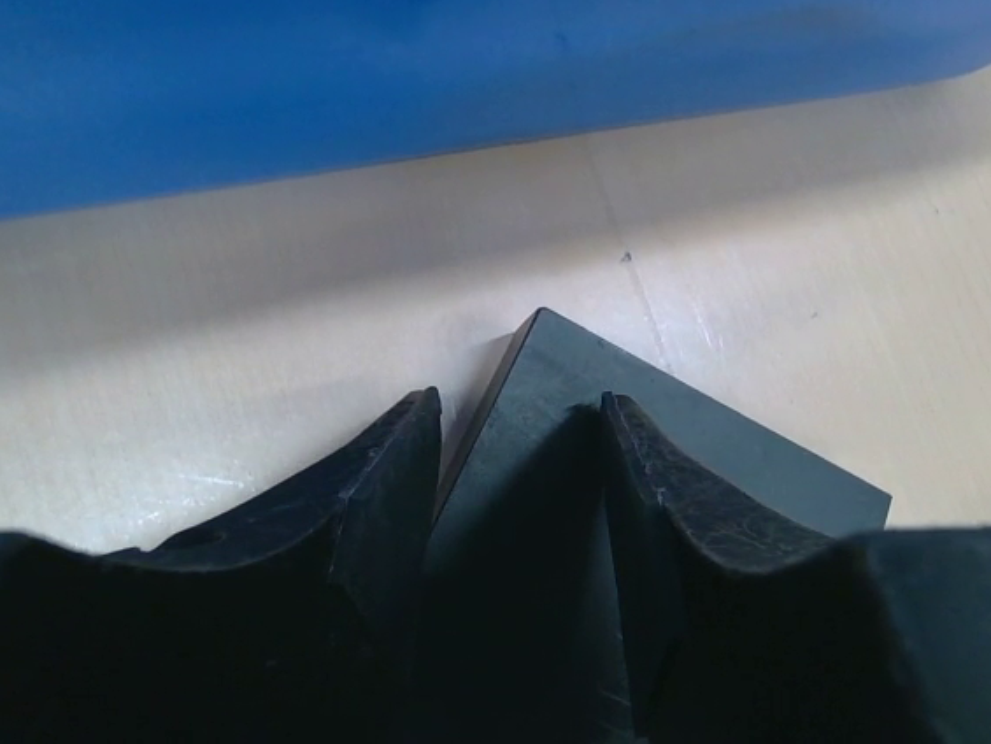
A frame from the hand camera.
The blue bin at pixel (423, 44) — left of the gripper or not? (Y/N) Y
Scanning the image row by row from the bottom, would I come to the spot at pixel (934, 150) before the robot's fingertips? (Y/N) N
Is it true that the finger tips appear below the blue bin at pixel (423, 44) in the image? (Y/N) Y
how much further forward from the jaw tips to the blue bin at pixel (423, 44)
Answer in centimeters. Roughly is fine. 2
